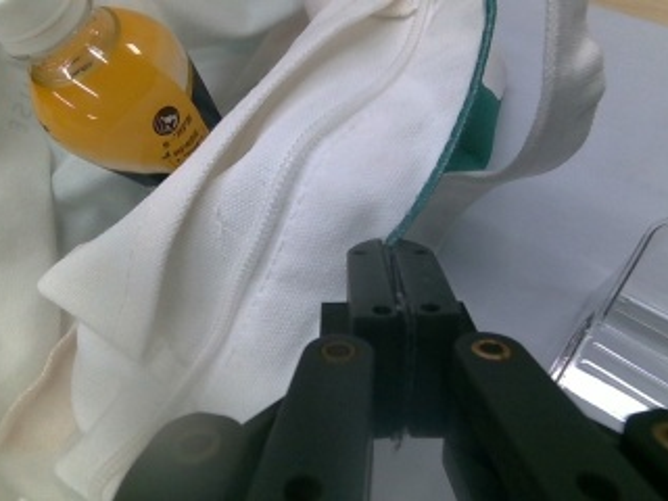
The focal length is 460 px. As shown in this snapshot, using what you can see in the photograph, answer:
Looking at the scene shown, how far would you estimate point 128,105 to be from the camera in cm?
15.6

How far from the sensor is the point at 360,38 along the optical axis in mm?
120

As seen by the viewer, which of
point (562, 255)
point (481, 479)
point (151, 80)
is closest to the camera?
point (481, 479)

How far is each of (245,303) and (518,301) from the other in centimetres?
15.4

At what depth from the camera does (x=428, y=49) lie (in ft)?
0.375

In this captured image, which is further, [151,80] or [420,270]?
[151,80]

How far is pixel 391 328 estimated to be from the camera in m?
0.078

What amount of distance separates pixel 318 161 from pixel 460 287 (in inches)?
5.63

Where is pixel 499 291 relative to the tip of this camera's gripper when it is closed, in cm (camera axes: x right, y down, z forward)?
(7.1, 1.4, 11.1)

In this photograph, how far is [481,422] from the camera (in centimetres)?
6.0

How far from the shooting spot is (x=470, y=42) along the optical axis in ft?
0.357

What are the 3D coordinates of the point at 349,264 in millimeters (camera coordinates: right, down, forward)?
(3, 3, 95)

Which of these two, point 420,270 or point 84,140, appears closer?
point 420,270

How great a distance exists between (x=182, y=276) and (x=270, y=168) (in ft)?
0.119

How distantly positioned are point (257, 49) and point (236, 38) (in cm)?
1.1

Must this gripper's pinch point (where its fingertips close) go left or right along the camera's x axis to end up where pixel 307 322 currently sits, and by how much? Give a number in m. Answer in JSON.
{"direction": "left", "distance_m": 0.018}

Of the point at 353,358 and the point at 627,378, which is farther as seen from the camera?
the point at 627,378

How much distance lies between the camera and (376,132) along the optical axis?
0.111 meters

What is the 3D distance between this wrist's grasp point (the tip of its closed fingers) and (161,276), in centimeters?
5.4

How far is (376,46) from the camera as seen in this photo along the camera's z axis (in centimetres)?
11.9

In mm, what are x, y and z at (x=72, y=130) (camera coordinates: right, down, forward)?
(-91, -42, 159)

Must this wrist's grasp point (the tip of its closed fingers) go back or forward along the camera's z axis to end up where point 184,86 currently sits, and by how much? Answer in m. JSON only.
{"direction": "forward", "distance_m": 0.056}

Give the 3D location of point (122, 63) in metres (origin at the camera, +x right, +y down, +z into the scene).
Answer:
(-0.070, -0.062, 0.152)

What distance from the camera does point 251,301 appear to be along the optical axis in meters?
0.115

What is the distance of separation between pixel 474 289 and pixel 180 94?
16.0 cm

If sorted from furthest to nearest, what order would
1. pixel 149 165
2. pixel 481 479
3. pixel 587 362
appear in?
1. pixel 587 362
2. pixel 149 165
3. pixel 481 479

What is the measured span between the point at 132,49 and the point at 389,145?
102mm
